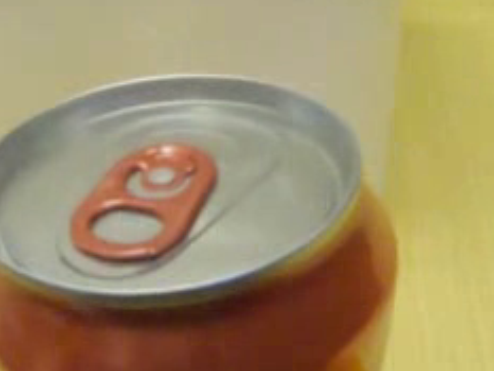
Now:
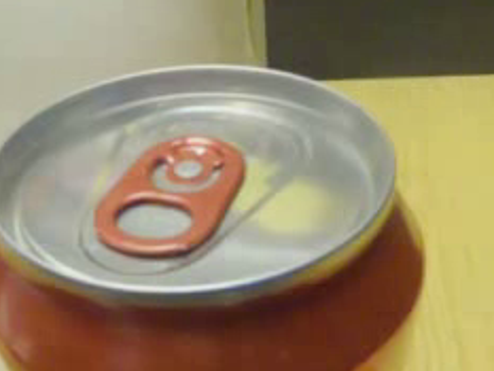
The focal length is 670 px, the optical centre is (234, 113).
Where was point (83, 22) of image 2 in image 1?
out of view
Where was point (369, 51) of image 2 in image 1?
out of view
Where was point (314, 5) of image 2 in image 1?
out of view
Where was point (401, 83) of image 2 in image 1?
out of view
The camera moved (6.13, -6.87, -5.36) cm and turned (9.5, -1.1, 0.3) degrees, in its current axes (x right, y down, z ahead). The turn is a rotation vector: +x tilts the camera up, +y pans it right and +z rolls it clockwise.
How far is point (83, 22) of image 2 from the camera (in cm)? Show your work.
In image 1: out of view, so can't triangulate
Depth: about 21.4 cm
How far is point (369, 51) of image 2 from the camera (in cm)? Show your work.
In image 1: out of view, so can't triangulate
Depth: about 72.3 cm
